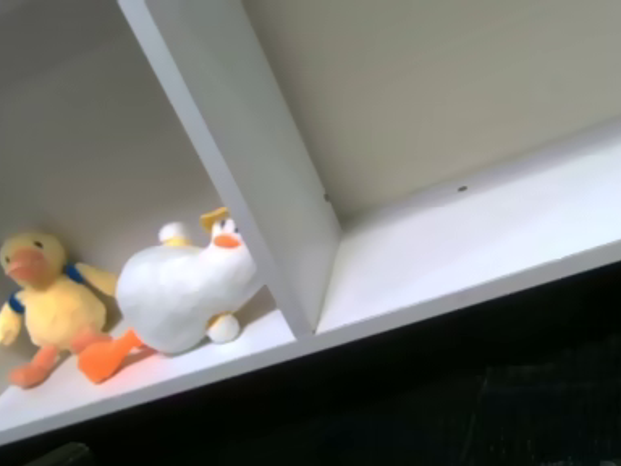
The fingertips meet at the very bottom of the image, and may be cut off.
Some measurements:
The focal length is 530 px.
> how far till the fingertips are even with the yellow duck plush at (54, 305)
32.0 cm
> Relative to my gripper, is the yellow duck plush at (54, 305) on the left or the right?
Left
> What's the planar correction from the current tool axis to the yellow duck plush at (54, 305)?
26.3 cm to the left, 14.9 cm down
